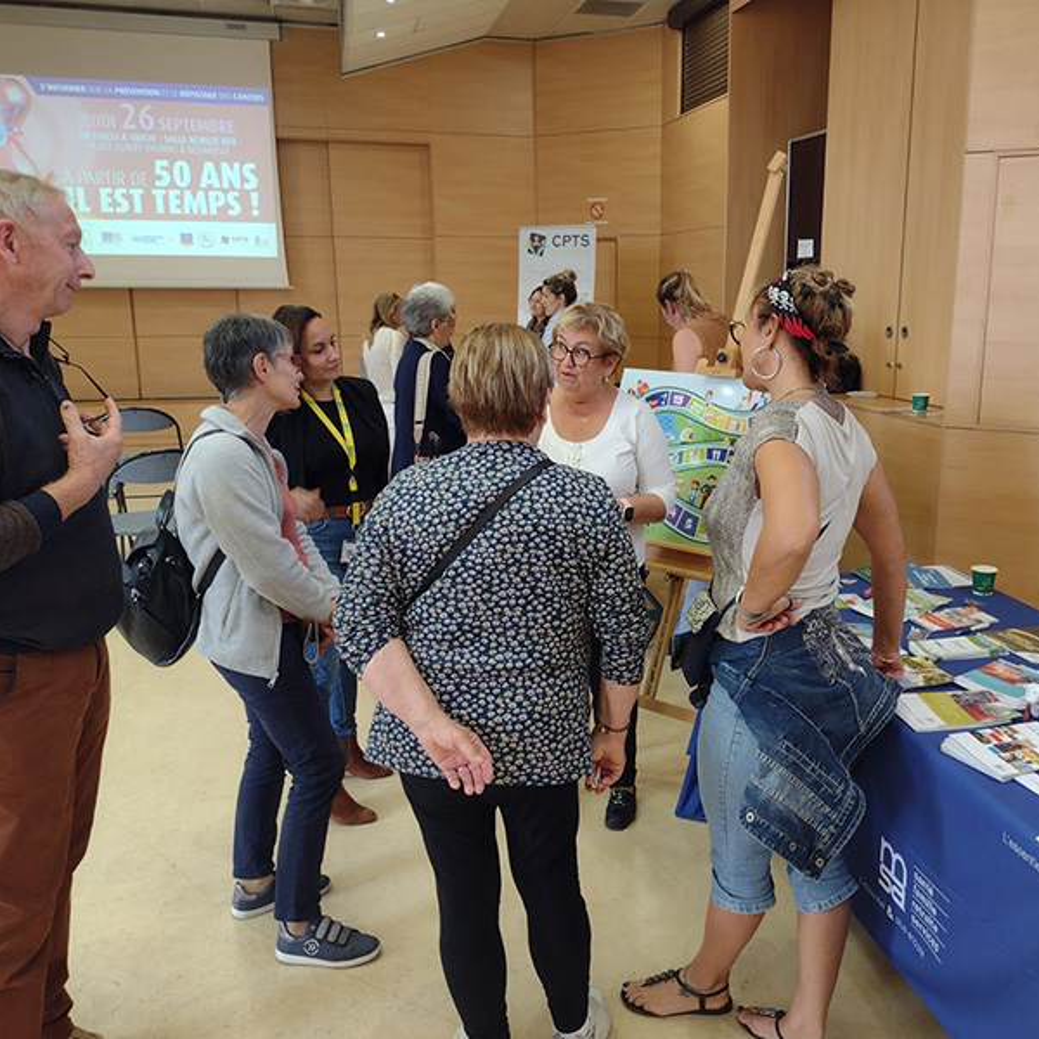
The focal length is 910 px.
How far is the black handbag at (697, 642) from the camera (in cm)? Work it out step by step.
Opposite edges: (724, 605), (698, 709)
True span: about 23.6 cm
Span in the image = sqrt((724 - 698)^2 + (709 - 605)^2) = 107 px
Depth = focal length * true span / span in the image = 910 * 23.6 / 107 = 200.7 cm
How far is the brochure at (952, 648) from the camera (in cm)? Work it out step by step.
Opposite edges: (910, 653), (1001, 643)
True span: about 23.0 cm
Span in the image = sqrt((1001 - 910)^2 + (653 - 643)^2) = 92 px
Depth = focal length * true span / span in the image = 910 * 23.0 / 92 = 227.5 cm
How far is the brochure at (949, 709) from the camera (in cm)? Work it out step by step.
Opposite edges: (897, 716), (1016, 711)
True span: about 25.9 cm
Span in the image = sqrt((1016 - 897)^2 + (716 - 711)^2) = 119 px
Depth = focal length * true span / span in the image = 910 * 25.9 / 119 = 198.1 cm
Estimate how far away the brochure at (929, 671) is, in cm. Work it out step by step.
Opposite edges: (899, 679), (953, 679)
True span: about 12.9 cm
Span in the image = 953 - 899 = 54 px
Depth = focal length * true span / span in the image = 910 * 12.9 / 54 = 217.4 cm
